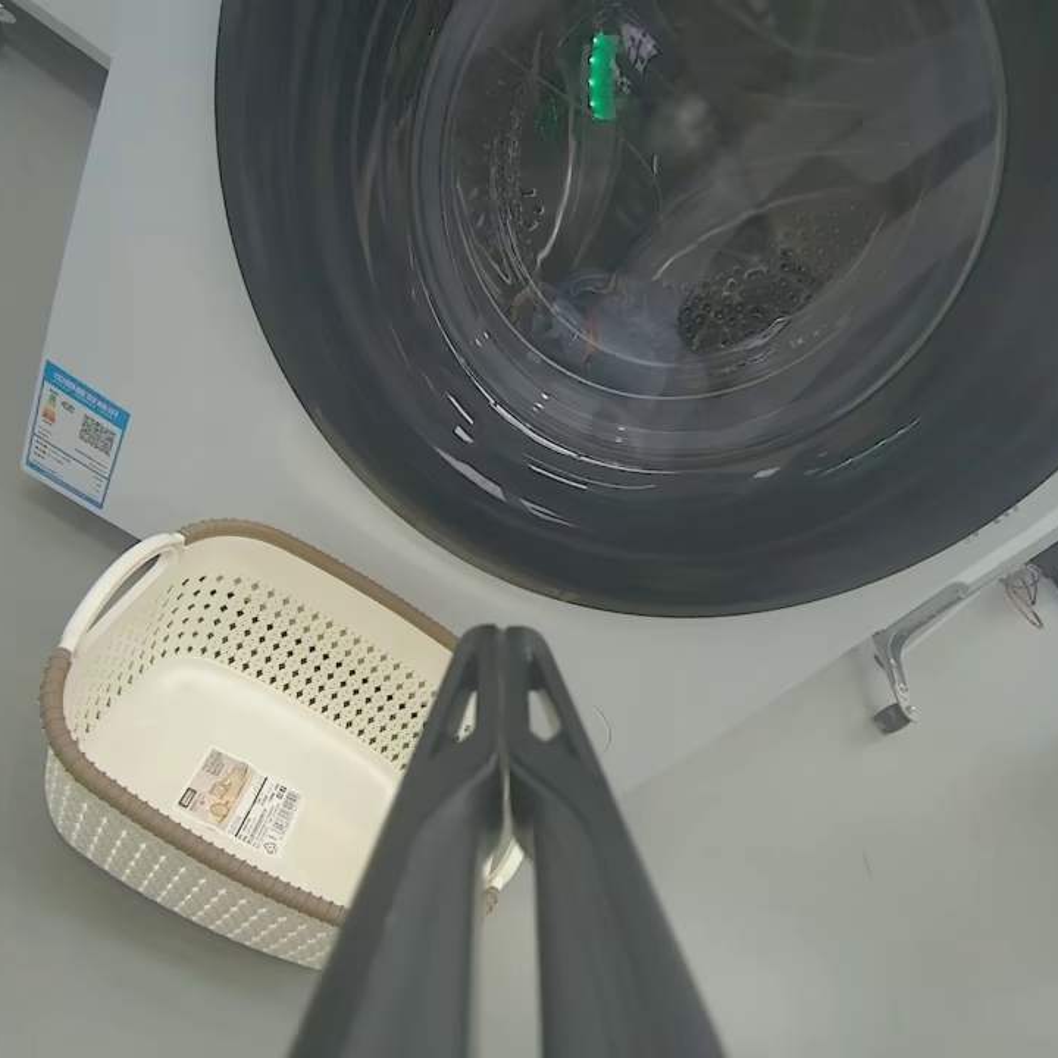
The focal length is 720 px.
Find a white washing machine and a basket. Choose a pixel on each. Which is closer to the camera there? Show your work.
White washing machine: at (679, 313), depth: about 44.9 cm
Basket: at (241, 685), depth: about 56.8 cm
Comparison: 44.9 < 56.8
Closer to the camera: white washing machine
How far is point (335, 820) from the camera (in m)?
0.550
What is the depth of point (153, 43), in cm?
37.0
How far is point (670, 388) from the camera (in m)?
0.467
